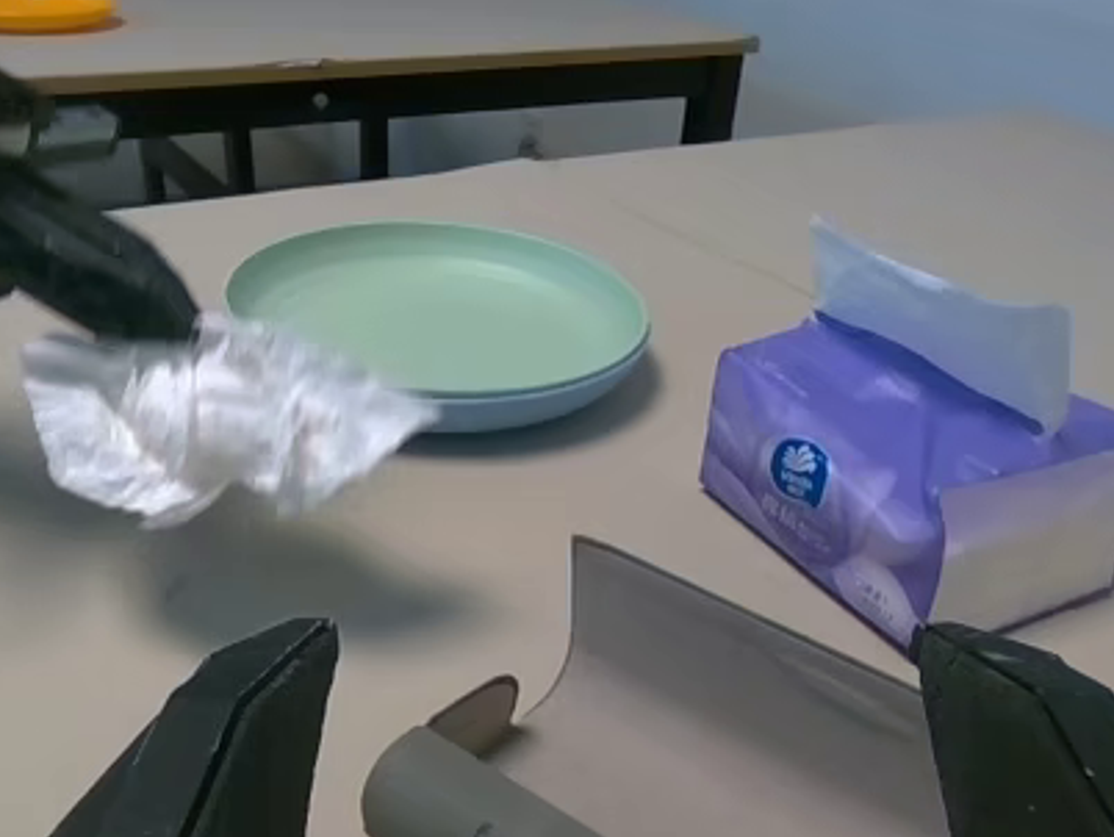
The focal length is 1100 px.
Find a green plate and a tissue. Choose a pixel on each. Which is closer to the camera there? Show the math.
Green plate: at (450, 309), depth: about 53.1 cm
Tissue: at (148, 428), depth: about 29.0 cm
Compare the depths: 29.0 < 53.1
Answer: tissue
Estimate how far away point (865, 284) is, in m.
0.364
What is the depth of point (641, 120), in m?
1.906
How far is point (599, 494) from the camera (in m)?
0.414
